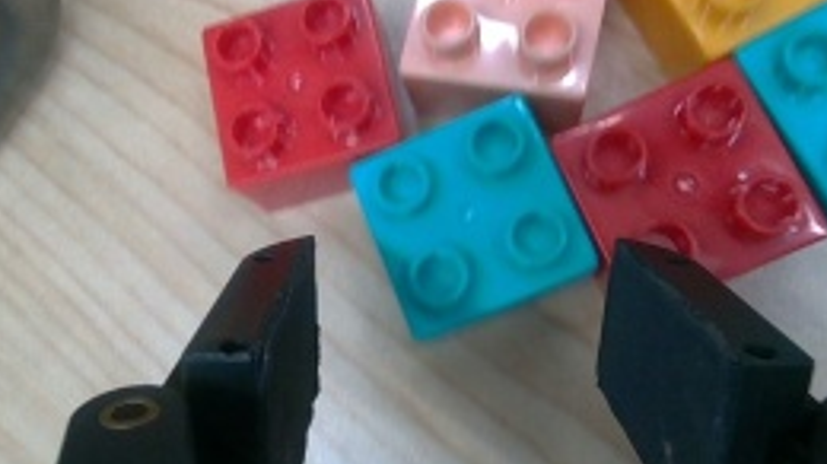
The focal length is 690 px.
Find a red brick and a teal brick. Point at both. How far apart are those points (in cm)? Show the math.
Red brick: pixel (306, 87), depth ≈ 12.0 cm
Teal brick: pixel (472, 217), depth ≈ 11.1 cm
Gap across the image ≈ 3.6 cm
Depth gap = 12.0 - 11.1 = 0.9 cm
Total distance = sqrt(gap across the image^2 + depth gap^2) = sqrt(3.6^2 + 0.9^2) = 3.7 cm
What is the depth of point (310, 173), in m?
0.12
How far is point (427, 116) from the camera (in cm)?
12.7
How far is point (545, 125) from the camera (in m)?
0.12
